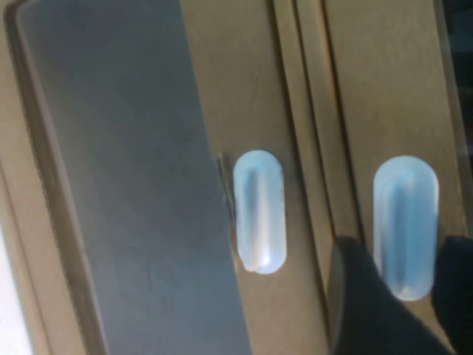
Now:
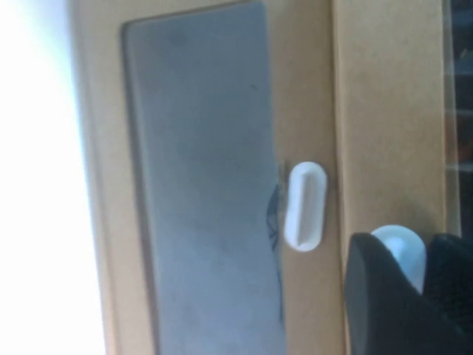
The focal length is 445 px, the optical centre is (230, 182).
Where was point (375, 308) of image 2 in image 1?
on the gripper
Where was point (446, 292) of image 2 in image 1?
on the gripper
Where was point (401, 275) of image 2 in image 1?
on the gripper
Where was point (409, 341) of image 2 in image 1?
on the gripper
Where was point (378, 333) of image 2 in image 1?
on the gripper
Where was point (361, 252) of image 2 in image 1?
on the gripper
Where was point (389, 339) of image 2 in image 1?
on the gripper
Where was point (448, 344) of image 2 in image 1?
on the gripper
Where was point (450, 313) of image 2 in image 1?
on the gripper
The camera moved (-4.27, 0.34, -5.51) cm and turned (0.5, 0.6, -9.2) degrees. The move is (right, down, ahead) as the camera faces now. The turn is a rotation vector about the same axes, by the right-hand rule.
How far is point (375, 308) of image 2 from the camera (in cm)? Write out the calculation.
In image 1: it moves with the camera, so can't triangulate
Depth ≈ 7.5 cm
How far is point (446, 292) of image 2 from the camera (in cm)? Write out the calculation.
In image 1: it moves with the camera, so can't triangulate
Depth ≈ 10.3 cm
